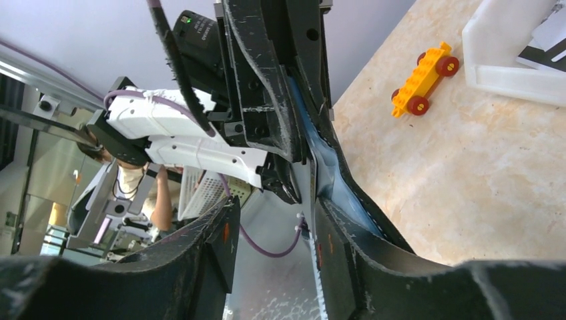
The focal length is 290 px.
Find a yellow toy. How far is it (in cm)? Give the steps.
Pixel: (437, 63)
Endpoints: (397, 116), (450, 47)
Apparent size = sqrt((450 - 397)^2 + (116 - 47)^2) = 87 px
Real size: about 11.9 cm
Depth = focal length * real size / apparent size = 290 * 11.9 / 87 = 39.7 cm
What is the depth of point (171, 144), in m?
0.455
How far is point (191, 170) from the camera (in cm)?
113.3
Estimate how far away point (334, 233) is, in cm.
9.9
